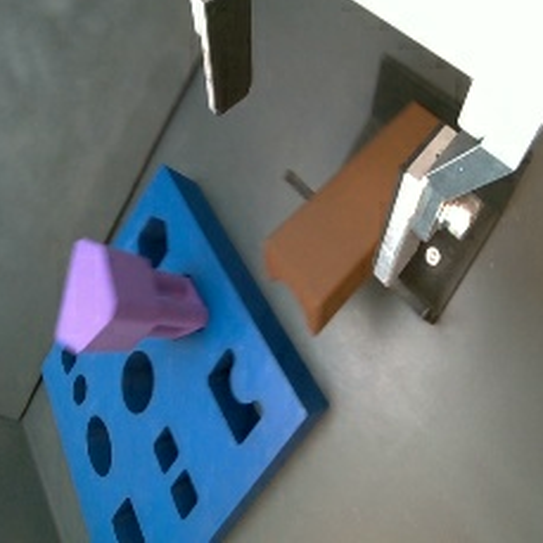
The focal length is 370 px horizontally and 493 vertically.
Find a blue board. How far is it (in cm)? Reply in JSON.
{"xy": [162, 439], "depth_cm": 33.4}
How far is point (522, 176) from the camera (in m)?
0.269
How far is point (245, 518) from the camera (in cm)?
33.2
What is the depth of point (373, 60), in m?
0.335
